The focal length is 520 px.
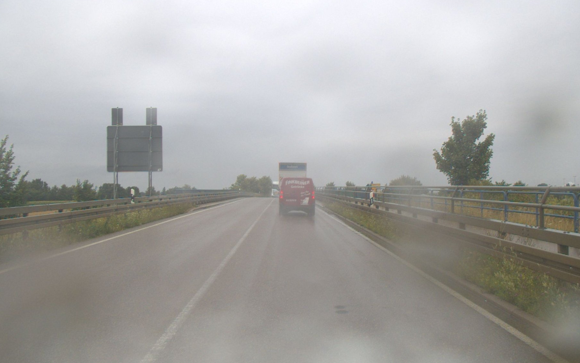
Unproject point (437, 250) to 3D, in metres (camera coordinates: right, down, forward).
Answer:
(2.90, 1.30, 10.20)

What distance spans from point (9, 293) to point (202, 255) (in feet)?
15.1

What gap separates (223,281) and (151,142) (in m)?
21.5

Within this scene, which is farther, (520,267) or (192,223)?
(192,223)

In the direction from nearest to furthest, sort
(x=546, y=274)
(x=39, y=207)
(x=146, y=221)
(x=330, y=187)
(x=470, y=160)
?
1. (x=546, y=274)
2. (x=39, y=207)
3. (x=146, y=221)
4. (x=470, y=160)
5. (x=330, y=187)

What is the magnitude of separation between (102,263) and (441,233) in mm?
7032

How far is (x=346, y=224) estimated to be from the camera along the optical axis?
20.5 m

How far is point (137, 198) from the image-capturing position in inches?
843

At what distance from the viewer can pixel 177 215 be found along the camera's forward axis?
25.8 meters

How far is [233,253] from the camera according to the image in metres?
11.5

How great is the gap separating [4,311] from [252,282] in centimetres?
339

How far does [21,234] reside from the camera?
1240cm

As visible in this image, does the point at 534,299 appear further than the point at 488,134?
No

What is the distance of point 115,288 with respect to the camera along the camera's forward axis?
24.9ft

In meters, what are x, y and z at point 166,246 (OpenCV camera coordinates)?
(-3.08, 1.53, 12.98)

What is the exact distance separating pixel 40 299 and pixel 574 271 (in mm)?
6770

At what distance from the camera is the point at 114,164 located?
28.2 m

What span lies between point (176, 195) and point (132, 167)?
2.77 metres

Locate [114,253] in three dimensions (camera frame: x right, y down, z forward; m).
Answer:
(-3.85, 1.50, 11.50)

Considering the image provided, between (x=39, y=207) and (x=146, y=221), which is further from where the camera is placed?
(x=146, y=221)

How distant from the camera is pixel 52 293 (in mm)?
7252

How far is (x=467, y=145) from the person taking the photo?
111ft

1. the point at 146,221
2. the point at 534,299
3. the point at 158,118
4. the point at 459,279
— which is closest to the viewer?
the point at 534,299
